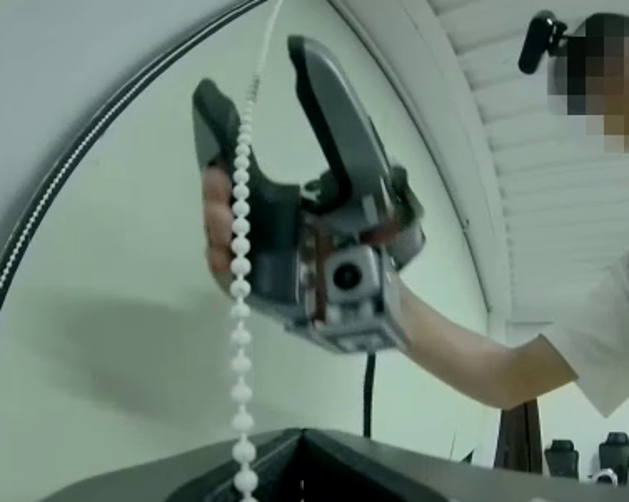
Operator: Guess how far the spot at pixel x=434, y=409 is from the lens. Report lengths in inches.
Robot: 29.5
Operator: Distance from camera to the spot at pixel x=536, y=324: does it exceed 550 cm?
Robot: No.
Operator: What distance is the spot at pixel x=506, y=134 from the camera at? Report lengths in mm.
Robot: 1293
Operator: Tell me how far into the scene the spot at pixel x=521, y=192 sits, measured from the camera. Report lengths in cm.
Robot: 156.6
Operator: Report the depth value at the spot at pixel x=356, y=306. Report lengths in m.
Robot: 0.143
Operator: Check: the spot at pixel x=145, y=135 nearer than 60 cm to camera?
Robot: Yes.
